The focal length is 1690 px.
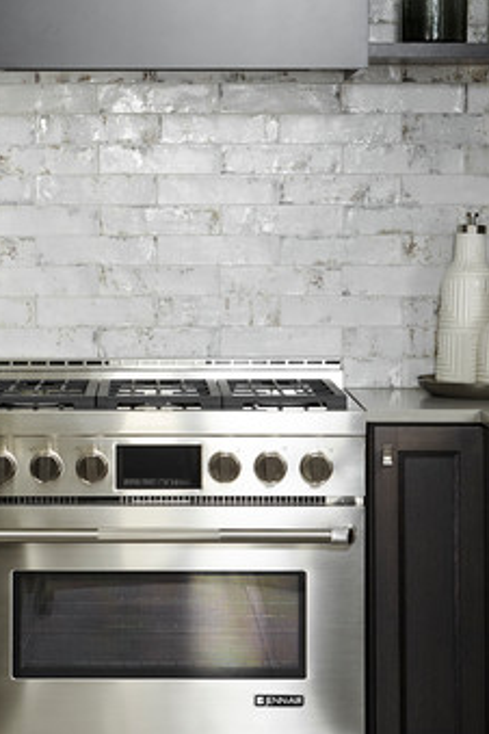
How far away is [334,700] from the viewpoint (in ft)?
12.7

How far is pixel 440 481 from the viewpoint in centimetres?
389

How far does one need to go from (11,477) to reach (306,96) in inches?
50.8

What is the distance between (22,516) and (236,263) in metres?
0.95

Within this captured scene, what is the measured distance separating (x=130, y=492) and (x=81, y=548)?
0.17m

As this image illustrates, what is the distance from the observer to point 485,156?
4369 millimetres

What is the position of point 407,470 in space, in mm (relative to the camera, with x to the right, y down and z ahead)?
(370, 234, 3895)

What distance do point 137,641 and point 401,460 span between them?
2.38ft

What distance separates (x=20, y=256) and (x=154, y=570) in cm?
97

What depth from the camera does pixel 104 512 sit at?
382 cm

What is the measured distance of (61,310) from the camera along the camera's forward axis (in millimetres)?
4361

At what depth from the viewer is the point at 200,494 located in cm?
383

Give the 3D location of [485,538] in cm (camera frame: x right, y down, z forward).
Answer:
(54, 38, 389)

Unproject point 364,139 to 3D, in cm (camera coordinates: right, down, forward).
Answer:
(31, -59, 436)

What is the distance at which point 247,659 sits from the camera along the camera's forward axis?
3884 mm

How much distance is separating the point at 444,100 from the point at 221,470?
1215mm

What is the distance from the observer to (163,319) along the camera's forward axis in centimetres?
438

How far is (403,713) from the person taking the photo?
12.9 ft
